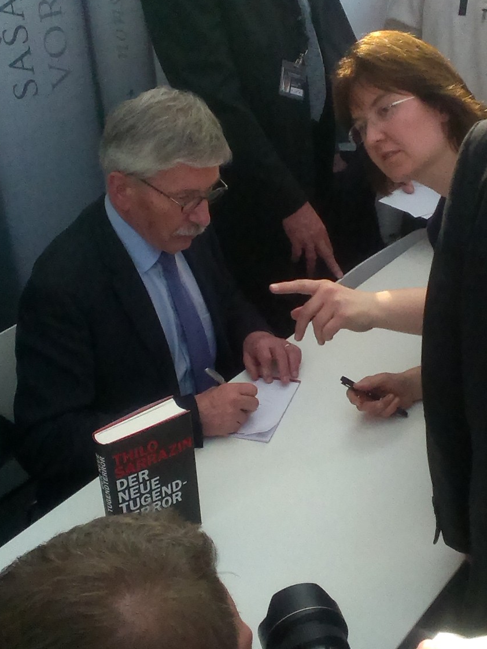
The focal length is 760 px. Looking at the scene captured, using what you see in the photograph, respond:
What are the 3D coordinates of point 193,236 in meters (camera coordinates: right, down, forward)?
(-0.11, -0.20, 1.74)

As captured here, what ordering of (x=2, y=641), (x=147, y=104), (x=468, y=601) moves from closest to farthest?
(x=2, y=641), (x=468, y=601), (x=147, y=104)

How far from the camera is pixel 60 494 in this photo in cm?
164

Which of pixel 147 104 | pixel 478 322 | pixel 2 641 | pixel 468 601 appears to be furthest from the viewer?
pixel 147 104

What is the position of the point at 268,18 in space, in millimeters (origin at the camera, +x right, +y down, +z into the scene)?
(74, -893, 2216)

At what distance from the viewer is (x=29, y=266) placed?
2.28m

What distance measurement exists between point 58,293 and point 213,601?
1.09 m

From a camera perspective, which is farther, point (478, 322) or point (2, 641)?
point (478, 322)

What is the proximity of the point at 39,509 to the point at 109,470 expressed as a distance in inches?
30.8

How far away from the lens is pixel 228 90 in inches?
84.5

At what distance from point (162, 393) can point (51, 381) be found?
272 mm

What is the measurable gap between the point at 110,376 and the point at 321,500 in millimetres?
615

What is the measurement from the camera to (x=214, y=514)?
133cm

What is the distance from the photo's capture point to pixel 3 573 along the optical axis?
653mm

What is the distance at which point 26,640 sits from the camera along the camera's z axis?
58cm

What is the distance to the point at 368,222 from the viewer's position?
2691 millimetres

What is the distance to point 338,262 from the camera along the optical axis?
108 inches

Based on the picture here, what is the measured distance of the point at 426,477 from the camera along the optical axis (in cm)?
138

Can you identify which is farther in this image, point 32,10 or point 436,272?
point 32,10

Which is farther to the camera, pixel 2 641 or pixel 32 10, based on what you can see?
pixel 32 10

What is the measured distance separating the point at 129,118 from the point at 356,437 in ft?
2.75

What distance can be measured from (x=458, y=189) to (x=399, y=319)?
746 millimetres

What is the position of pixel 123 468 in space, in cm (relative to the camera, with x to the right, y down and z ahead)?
(-17, 20, 107)
